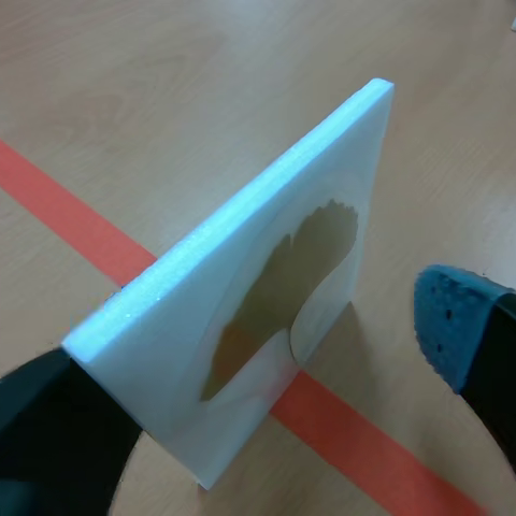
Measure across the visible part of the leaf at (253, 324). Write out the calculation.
Real size ≈ 6.0 cm
Opposite edges: (204, 389), (345, 207)
Size in the image = sqrt((345 - 204)^2 + (389 - 207)^2) = 230 px
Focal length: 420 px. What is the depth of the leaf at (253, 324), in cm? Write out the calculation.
Depth = focal length * real size / size in the image = 420 * 6.0 / 230 = 11.0 cm
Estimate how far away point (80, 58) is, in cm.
27.7
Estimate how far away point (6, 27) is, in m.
0.299
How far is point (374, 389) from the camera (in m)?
0.158
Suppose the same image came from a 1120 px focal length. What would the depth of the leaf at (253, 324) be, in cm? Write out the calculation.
Depth = focal length * real size / size in the image = 1120 * 6.0 / 230 = 29.2 cm
